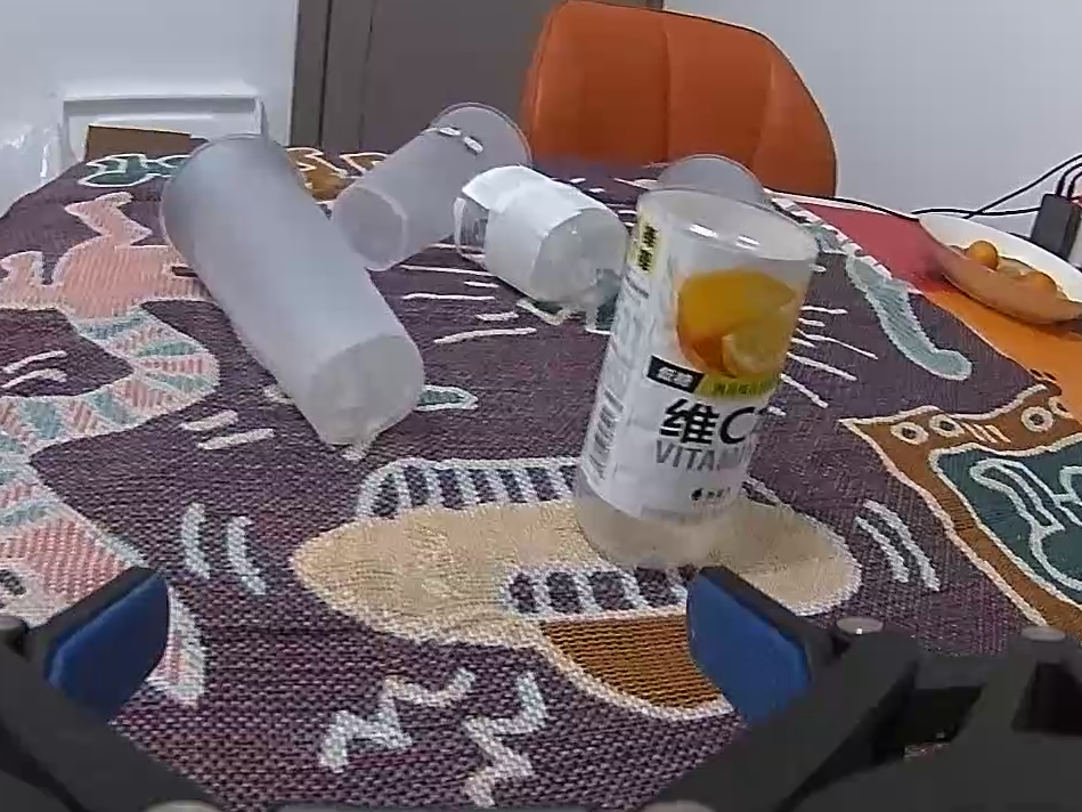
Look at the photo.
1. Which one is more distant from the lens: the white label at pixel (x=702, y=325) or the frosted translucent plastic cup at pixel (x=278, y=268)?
the frosted translucent plastic cup
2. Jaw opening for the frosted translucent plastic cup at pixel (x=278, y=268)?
about 0.06 m
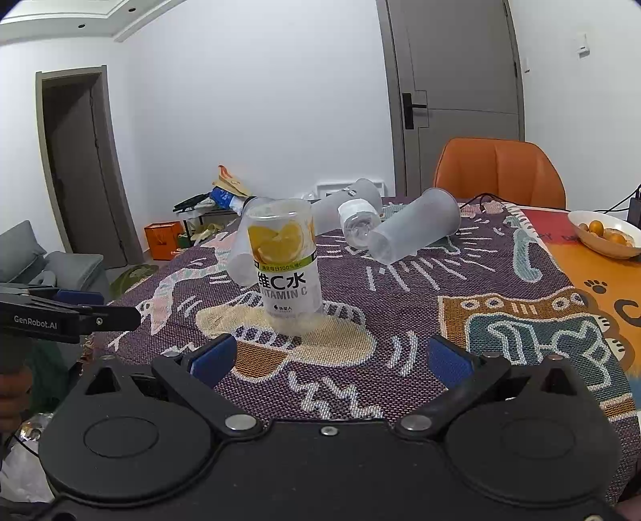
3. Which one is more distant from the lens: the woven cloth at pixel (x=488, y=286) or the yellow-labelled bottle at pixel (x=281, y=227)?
the woven cloth
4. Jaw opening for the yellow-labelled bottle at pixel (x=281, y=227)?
about 0.06 m
